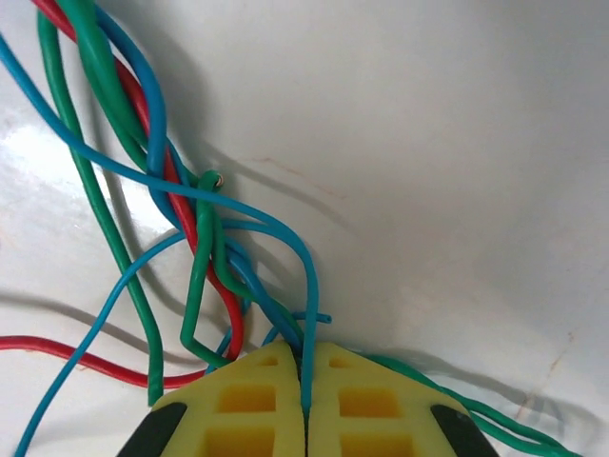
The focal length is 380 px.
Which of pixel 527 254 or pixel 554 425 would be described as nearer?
pixel 527 254

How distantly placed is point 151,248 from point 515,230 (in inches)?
3.38

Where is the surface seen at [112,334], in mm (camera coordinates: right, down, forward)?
(-48, 27, 95)

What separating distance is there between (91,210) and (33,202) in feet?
0.041

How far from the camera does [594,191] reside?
0.284 feet

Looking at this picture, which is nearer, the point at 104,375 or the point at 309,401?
the point at 309,401

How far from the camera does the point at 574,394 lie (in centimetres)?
11.0

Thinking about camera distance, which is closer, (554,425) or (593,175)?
(593,175)

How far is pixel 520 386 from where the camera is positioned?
0.353ft

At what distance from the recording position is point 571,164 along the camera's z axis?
8.4cm

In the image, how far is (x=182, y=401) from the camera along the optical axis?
0.211 feet

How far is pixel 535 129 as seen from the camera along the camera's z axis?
0.265 ft

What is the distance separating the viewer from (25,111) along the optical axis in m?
0.075

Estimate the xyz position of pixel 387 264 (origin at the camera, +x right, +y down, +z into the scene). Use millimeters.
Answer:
(21, 9, 91)

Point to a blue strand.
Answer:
(312, 286)

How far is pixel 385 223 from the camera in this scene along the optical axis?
0.087 m

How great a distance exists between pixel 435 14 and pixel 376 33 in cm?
1.2
